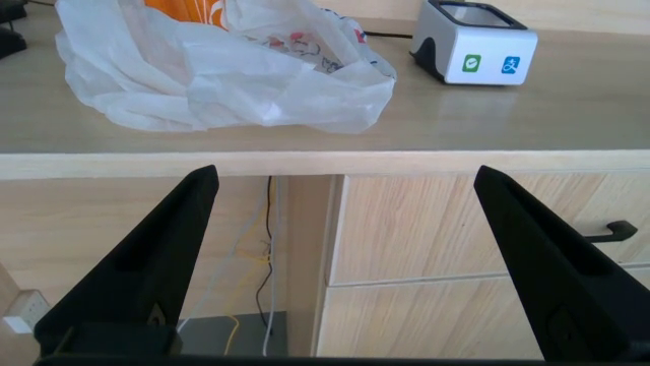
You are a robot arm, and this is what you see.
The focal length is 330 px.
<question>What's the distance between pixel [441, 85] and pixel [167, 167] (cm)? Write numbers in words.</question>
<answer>twenty-nine centimetres</answer>
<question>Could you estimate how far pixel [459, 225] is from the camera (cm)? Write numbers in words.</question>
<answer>thirty centimetres</answer>
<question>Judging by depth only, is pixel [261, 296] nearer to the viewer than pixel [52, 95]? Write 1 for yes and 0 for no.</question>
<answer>0</answer>
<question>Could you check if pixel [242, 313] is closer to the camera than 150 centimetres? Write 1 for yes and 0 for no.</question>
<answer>1</answer>
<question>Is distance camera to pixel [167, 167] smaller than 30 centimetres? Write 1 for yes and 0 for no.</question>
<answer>1</answer>
